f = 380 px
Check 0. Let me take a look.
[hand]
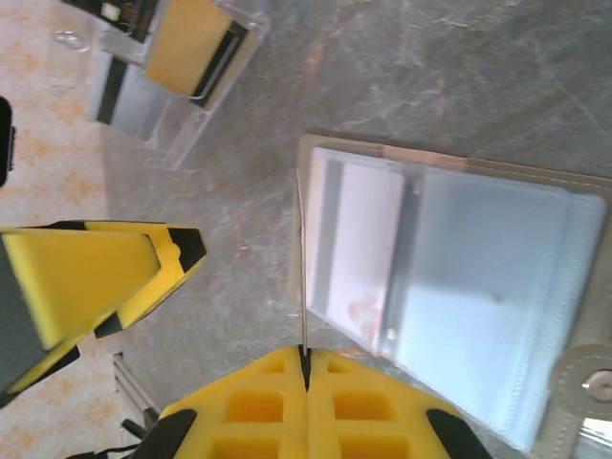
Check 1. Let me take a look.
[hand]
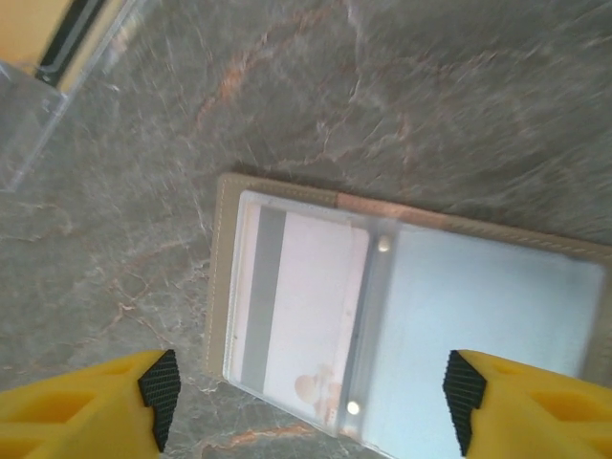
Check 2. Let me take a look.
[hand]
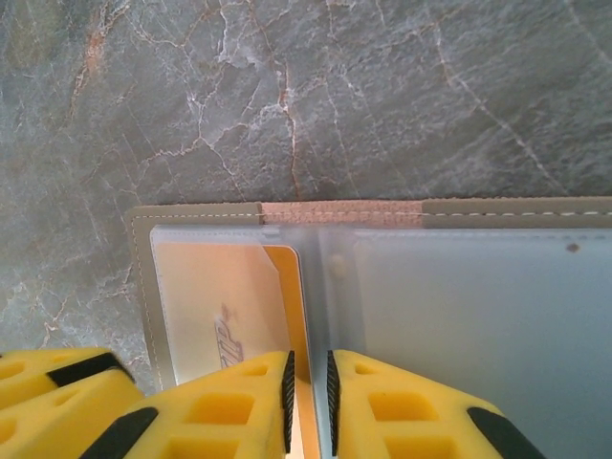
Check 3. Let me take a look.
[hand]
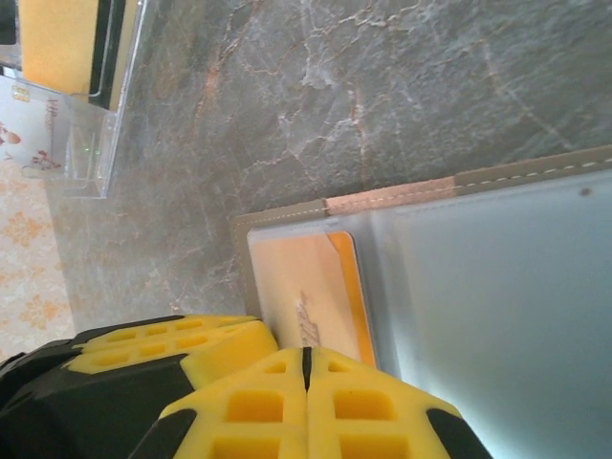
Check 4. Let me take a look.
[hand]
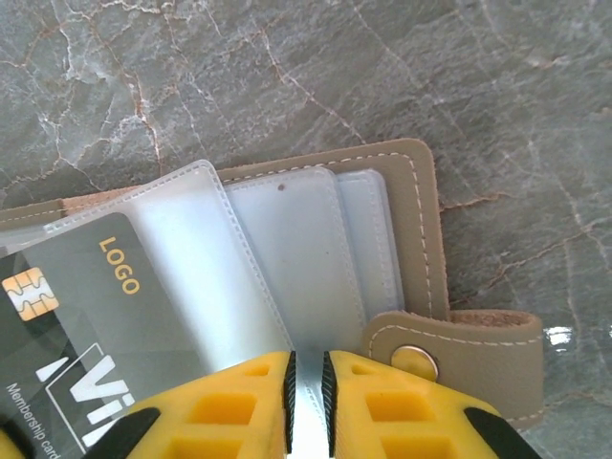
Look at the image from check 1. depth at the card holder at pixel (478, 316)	128 mm.
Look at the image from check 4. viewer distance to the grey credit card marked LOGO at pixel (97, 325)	95 mm.
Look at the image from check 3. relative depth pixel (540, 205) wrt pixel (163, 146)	-138 mm.
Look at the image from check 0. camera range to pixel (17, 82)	606 mm.
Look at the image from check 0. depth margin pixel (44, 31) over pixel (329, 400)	563 mm.
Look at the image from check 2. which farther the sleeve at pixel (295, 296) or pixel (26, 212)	Pixel (26, 212).
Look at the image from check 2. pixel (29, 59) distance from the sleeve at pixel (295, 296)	157 mm.
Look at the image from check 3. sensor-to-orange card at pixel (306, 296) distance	128 mm.
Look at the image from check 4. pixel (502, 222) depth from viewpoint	80 mm.
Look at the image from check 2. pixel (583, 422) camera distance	71 mm.
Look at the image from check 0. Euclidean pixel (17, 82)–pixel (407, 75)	703 mm.
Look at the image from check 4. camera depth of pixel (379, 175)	81 mm.
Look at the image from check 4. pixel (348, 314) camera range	87 mm.
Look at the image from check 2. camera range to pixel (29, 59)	155 mm.
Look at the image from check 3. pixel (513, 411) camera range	83 mm.
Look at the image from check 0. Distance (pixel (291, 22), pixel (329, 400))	220 mm.
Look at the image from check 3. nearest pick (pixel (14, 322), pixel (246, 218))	Pixel (246, 218).
